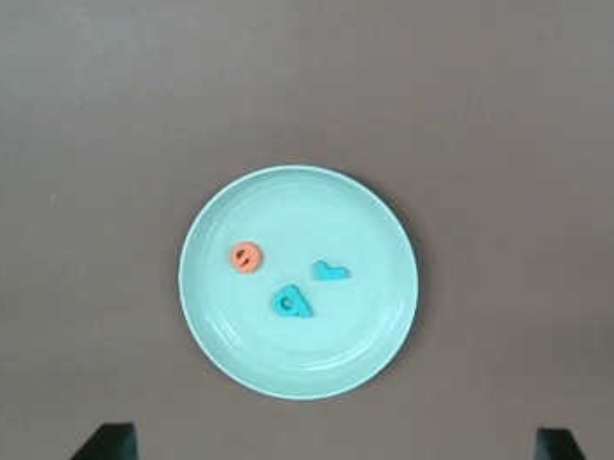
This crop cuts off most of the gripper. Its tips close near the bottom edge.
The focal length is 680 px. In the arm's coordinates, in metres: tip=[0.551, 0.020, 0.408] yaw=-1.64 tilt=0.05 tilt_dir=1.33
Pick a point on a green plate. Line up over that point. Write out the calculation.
Green plate: pixel (307, 216)
Spot straight below the gripper: (393, 219)
Error right in the picture ≈ -0.074 m
Error up in the picture ≈ 0.001 m
Picture right, in the arm's axes = (cos(yaw), sin(yaw)) = (cos(-1.64), sin(-1.64)) = (-0.069, -0.998)
Picture up, in the arm's axes = (-sin(yaw), cos(yaw)) = (0.998, -0.069)
Move = error right · picture right + error up · picture up = -0.074 · (-0.069, -0.998) + 0.001 · (0.998, -0.069) = (0.006, 0.074) m
Goal = tip + move = (0.551, 0.020) + (0.006, 0.074) = (0.557, 0.094) m
Distance to move = √(0.006² + 0.074²) = 0.074 m
Lined up before the move (within 0.02 m)? 0.074 ≥ 0.02, so no
